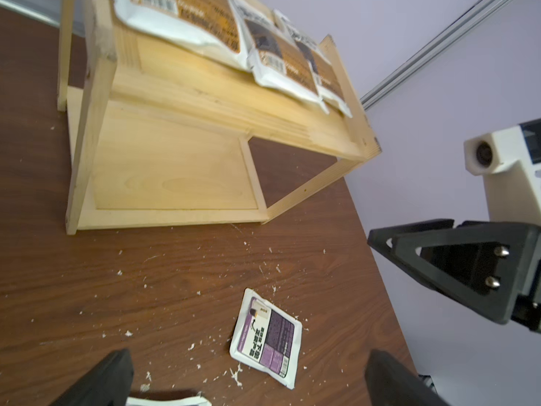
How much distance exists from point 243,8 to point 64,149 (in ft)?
0.859

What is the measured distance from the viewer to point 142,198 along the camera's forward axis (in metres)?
0.307

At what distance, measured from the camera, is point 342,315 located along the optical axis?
52.3 centimetres

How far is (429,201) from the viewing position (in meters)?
0.674

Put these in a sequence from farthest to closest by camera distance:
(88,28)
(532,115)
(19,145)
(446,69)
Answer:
(446,69), (532,115), (19,145), (88,28)

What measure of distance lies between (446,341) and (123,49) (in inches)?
31.61

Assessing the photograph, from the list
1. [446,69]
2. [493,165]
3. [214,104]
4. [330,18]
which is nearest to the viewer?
[214,104]

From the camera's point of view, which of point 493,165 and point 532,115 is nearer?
point 493,165

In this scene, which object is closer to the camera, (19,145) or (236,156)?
(19,145)

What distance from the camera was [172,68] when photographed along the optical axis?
0.162 metres

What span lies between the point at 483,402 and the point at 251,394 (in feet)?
1.884

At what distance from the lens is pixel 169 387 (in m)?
0.264

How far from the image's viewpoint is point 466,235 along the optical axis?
0.193 metres

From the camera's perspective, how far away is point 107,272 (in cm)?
26.7

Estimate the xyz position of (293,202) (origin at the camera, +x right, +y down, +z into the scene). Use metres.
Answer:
(0.035, 0.001, 0.405)

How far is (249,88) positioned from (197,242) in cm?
22.8

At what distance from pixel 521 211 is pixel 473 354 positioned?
0.549m

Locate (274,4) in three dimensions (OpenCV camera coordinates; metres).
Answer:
(0.004, -0.333, 0.461)

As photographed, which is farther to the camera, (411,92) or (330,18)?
(411,92)

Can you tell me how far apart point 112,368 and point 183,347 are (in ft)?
0.820

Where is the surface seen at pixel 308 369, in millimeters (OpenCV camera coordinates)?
(61, 260, 407)

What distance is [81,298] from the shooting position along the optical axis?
24.1 centimetres

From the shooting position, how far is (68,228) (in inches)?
9.60
